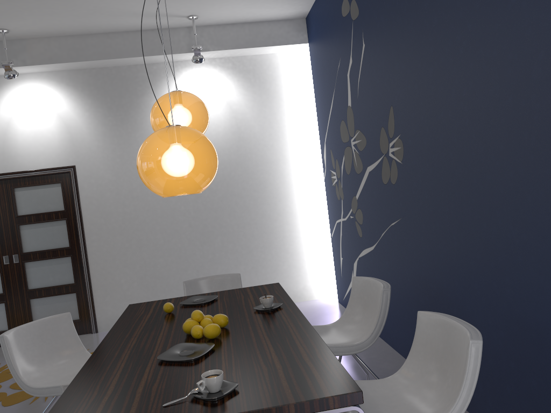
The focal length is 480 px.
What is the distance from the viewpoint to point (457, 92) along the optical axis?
102 inches

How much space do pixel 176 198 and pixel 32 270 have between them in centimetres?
193

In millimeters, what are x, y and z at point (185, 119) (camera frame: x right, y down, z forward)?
(-523, -507, 2769)

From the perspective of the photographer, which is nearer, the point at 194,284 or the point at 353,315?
the point at 353,315

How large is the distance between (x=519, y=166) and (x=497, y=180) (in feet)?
0.60

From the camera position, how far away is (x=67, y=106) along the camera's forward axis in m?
5.73

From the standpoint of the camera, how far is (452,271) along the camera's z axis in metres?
2.91

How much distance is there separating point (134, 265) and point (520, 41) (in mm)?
4951

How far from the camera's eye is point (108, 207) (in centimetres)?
583

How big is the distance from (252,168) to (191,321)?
3687 millimetres

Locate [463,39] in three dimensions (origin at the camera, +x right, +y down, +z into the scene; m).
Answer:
(0.98, -0.87, 2.48)

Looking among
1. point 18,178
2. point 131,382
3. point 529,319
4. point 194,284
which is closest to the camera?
point 131,382

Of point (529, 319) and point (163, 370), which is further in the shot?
point (529, 319)

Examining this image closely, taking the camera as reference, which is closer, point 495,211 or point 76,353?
point 495,211

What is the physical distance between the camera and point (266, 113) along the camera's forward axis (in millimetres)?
6054

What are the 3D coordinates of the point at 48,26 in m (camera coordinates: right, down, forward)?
(-2.41, -1.92, 5.07)

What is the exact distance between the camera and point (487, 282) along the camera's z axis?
8.34 feet

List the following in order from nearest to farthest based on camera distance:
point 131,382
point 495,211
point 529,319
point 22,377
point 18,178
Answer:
point 131,382 < point 529,319 < point 495,211 < point 22,377 < point 18,178

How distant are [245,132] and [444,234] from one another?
3568 mm

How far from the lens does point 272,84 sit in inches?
238

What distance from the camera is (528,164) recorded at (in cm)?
210

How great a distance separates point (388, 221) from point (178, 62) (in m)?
3.48

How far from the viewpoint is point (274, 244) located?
6110mm
